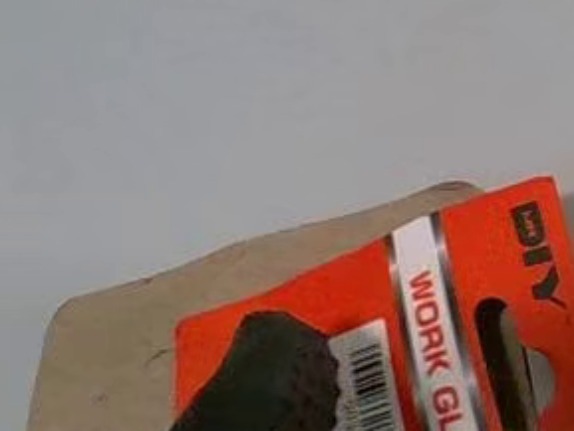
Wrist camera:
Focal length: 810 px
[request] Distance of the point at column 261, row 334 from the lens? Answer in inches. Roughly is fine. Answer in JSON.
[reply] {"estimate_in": 4}
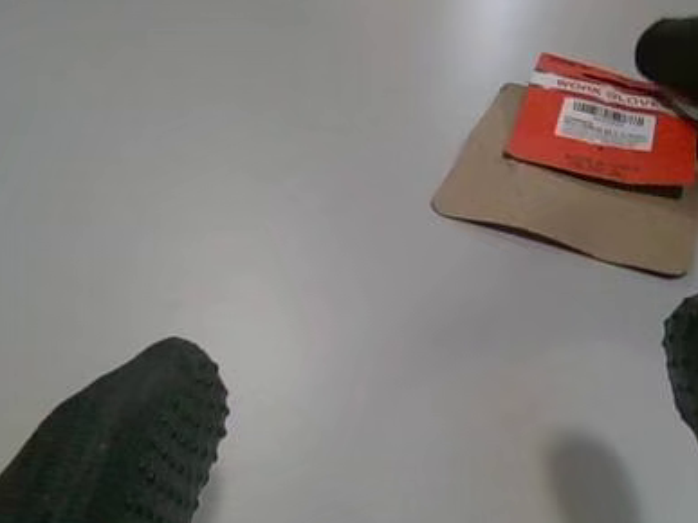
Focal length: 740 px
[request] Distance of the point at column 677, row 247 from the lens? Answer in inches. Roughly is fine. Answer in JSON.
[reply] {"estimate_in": 7}
